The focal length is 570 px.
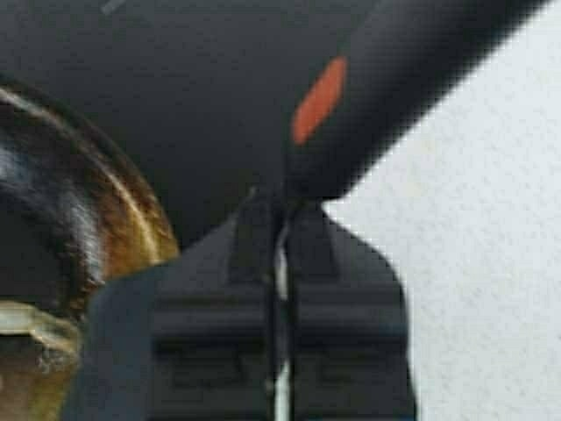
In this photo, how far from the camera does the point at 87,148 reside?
9.10 inches

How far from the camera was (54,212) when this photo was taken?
0.243 meters

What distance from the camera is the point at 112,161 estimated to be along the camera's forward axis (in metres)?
0.230

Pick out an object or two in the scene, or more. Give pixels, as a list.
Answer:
- black-handled utensil (387, 96)

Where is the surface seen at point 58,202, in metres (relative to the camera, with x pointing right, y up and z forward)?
(-0.107, -0.002, 0.241)

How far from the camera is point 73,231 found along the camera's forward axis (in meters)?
0.243

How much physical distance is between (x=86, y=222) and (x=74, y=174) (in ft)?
0.070

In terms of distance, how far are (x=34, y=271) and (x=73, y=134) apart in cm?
6.5

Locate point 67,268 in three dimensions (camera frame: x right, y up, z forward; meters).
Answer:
(-0.103, -0.031, 0.243)

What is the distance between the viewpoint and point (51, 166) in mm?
237

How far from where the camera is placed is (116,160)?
9.08 inches

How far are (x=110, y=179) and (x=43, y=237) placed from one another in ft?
0.139

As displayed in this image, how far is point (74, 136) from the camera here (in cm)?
23.0

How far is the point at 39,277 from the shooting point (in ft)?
0.808
